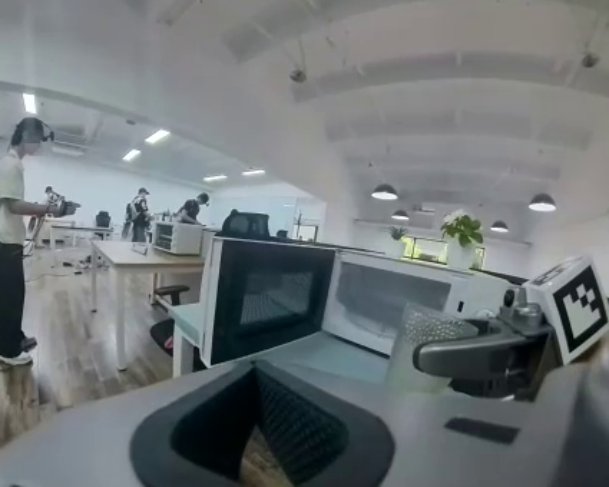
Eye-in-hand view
- pixel x=262, y=343 → pixel x=247, y=125 length (meters): 3.37
- spatial distance pixel x=354, y=334 to pixel x=344, y=78 (meters): 3.63
- pixel x=336, y=300 depth value (meters): 0.61
- pixel x=344, y=78 or pixel x=262, y=343 farther away: pixel x=344, y=78
